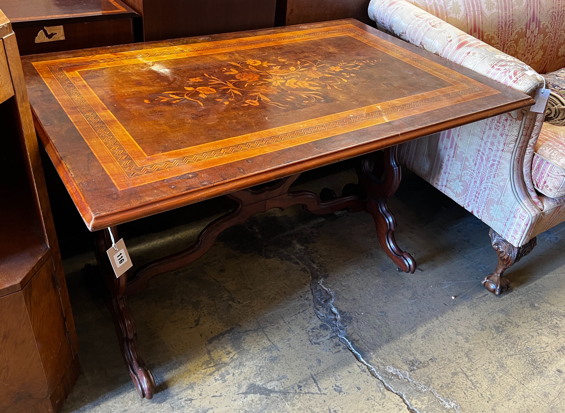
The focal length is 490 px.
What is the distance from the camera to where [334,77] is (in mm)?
1560

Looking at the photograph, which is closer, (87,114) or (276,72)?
(87,114)

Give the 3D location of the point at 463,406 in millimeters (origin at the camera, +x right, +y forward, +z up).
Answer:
(558, 1511, -615)

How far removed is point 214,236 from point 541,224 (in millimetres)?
1191

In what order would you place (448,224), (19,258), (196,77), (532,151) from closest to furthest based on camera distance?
(19,258)
(196,77)
(532,151)
(448,224)

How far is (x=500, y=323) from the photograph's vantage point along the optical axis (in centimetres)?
181

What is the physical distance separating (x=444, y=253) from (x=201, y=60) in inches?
51.2

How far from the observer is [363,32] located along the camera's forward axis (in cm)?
195

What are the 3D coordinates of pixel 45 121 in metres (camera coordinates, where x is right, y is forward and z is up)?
(-0.55, 1.14, 0.20)

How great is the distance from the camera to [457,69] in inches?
67.0

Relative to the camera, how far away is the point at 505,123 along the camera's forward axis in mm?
1707

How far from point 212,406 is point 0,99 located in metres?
0.99

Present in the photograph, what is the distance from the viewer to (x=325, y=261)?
2016 mm

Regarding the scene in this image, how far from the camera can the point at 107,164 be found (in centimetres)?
104

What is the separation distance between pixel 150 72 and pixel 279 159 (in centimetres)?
56

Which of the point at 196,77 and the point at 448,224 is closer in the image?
the point at 196,77

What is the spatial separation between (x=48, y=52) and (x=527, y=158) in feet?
5.36

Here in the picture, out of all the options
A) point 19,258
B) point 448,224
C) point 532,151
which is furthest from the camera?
point 448,224

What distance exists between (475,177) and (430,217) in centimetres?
49

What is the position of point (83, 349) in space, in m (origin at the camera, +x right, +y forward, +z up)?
(-0.64, 1.56, -0.46)

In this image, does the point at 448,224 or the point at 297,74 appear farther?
the point at 448,224

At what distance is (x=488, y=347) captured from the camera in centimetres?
171

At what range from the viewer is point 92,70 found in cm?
140
